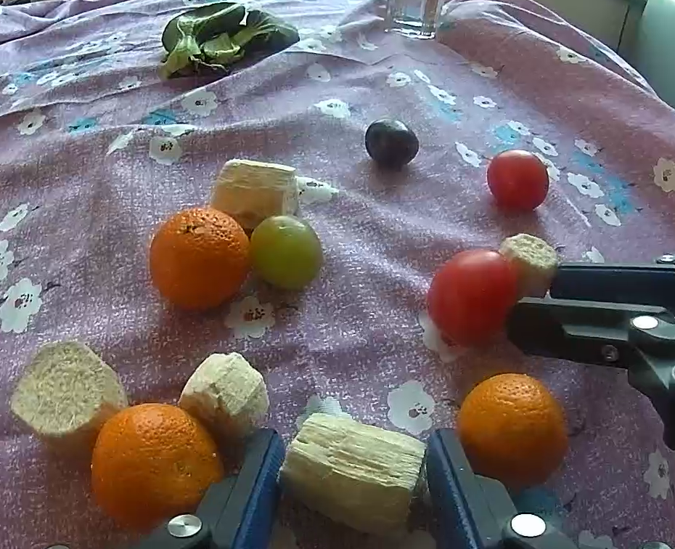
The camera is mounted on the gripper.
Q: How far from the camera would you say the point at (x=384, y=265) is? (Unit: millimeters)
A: about 177 millimeters
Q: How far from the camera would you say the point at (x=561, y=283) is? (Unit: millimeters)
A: about 153 millimeters
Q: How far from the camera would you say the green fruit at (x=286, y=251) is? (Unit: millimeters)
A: about 156 millimeters
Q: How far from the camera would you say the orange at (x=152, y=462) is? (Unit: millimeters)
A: about 91 millimeters
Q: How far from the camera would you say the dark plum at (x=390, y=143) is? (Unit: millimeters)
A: about 218 millimeters
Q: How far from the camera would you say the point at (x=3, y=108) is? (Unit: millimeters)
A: about 278 millimeters
